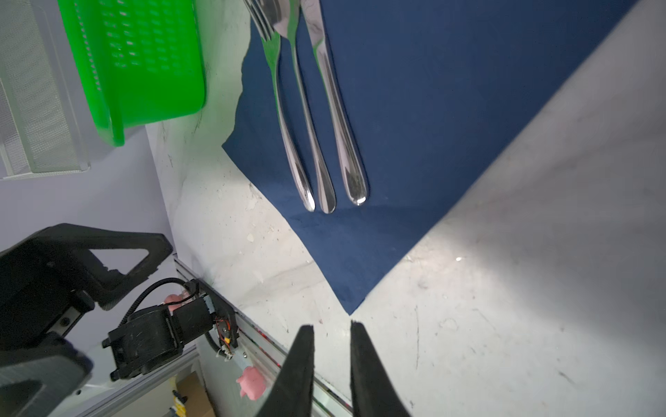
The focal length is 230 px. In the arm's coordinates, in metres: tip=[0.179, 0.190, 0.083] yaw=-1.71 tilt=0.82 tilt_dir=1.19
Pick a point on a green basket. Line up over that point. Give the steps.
Green basket: pixel (133, 39)
Where the gripper would land: (408, 267)
Error right in the picture ~ -0.247 m
Error up in the picture ~ 0.148 m
Picture right, in the arm's axes = (cos(yaw), sin(yaw)) = (cos(-1.71), sin(-1.71)) = (-0.139, -0.990)
Picture up, in the arm's axes = (-sin(yaw), cos(yaw)) = (0.990, -0.139)
Move = error right * picture right + error up * picture up = -0.247 * (-0.139, -0.990) + 0.148 * (0.990, -0.139) = (0.181, 0.224) m
Target = tip + move = (0.179, 0.190) + (0.181, 0.224) = (0.360, 0.414) m
Length of the move = sqrt(0.181**2 + 0.224**2) = 0.288 m
Lined up before the move (within 0.02 m)? 0.288 >= 0.02, so no
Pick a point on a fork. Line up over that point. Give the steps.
Fork: pixel (269, 35)
Where the gripper would land: (408, 267)
Error right in the picture ~ -0.124 m
Error up in the picture ~ 0.138 m
Picture right, in the arm's axes = (cos(yaw), sin(yaw)) = (cos(-1.71), sin(-1.71)) = (-0.139, -0.990)
Picture up, in the arm's axes = (-sin(yaw), cos(yaw)) = (0.990, -0.139)
Move = error right * picture right + error up * picture up = -0.124 * (-0.139, -0.990) + 0.138 * (0.990, -0.139) = (0.154, 0.104) m
Target = tip + move = (0.179, 0.190) + (0.154, 0.104) = (0.333, 0.294) m
Length of the move = sqrt(0.154**2 + 0.104**2) = 0.186 m
Lined up before the move (within 0.02 m)? 0.186 >= 0.02, so no
